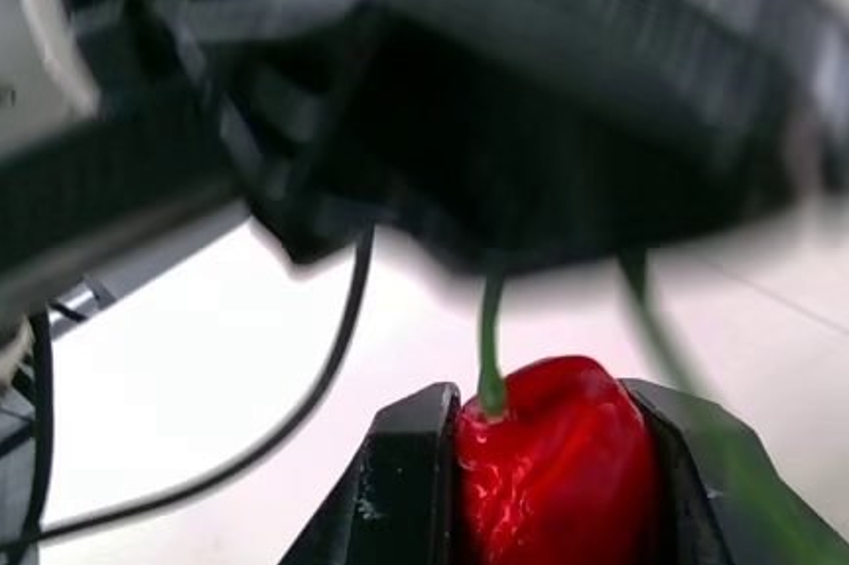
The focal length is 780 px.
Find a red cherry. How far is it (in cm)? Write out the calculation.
Pixel: (554, 510)
Edges: (459, 484), (660, 484)
Size in pixels = 660 - 459 = 201 px
Real size ≈ 1.9 cm
Depth = focal length × real size / size in pixels = 780 × 1.9 / 201 = 7.4 cm
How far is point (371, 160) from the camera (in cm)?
8.0
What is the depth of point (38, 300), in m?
0.101
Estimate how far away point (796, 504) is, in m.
0.066
